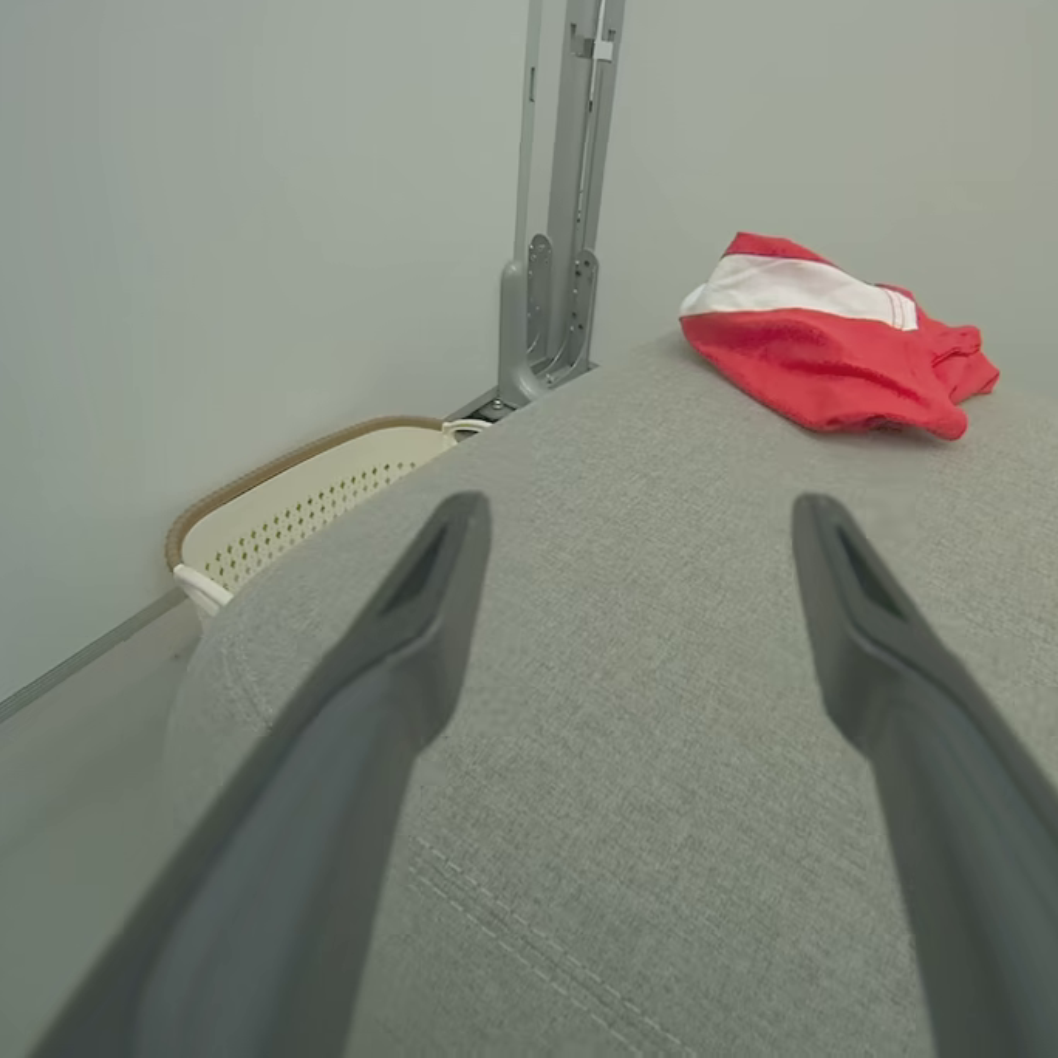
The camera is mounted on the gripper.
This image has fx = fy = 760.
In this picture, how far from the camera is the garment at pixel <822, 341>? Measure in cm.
44.5 cm
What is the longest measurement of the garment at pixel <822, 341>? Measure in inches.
6.8 in
